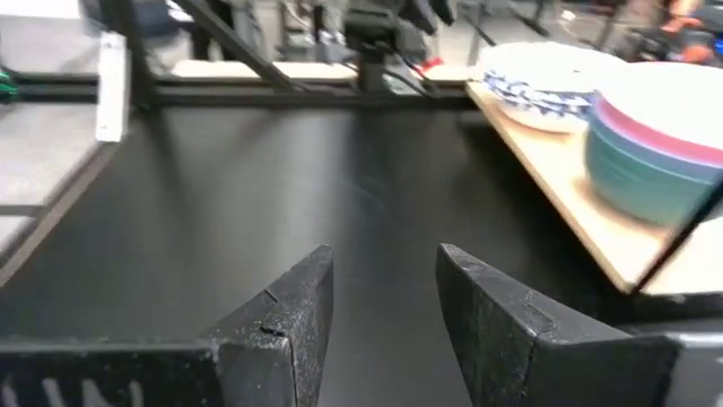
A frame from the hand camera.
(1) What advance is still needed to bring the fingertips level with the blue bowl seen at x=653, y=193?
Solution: 17.7 cm
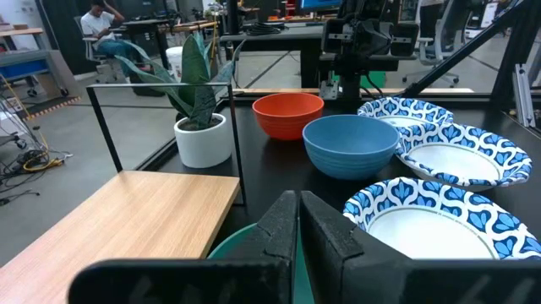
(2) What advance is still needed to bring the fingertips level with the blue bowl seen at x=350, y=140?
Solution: 37.3 cm
